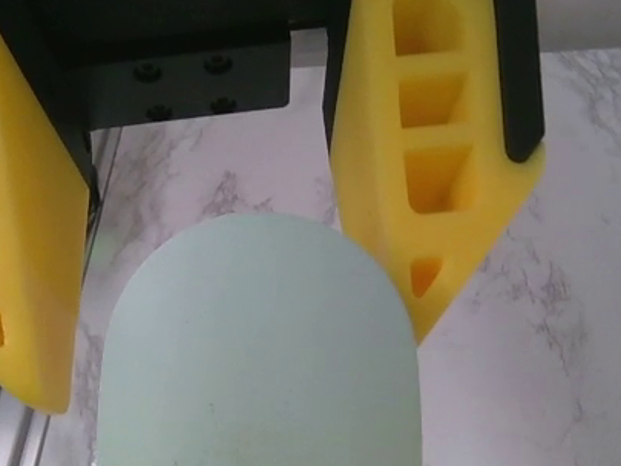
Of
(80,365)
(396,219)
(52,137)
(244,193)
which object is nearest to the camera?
(396,219)

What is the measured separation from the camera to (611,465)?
1.228ft

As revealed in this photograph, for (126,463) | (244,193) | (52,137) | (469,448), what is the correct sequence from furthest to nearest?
(244,193)
(469,448)
(52,137)
(126,463)

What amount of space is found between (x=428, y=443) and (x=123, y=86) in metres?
0.322

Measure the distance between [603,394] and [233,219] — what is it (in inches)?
15.78

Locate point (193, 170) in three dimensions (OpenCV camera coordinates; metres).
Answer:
(-0.109, -0.057, 0.562)

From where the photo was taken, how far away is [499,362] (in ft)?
1.388

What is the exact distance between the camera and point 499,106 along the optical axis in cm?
9.5

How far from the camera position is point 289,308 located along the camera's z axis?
2.93 inches

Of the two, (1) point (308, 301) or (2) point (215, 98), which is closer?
(1) point (308, 301)

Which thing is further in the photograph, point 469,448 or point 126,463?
point 469,448

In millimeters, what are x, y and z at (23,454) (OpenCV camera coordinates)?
(-192, 148, 379)

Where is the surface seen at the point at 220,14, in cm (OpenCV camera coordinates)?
(-1.9, -4.4, 12.5)

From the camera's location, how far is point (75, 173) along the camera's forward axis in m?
0.125

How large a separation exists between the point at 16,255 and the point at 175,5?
61mm

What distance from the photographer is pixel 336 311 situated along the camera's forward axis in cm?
7.5

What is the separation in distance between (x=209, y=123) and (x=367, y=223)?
53.2 cm

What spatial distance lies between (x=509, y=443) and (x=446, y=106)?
33.8cm

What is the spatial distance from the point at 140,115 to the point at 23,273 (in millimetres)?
68

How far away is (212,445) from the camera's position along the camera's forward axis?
7.0 cm

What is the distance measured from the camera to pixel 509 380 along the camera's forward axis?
414mm

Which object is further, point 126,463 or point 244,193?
point 244,193

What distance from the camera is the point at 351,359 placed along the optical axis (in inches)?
2.90
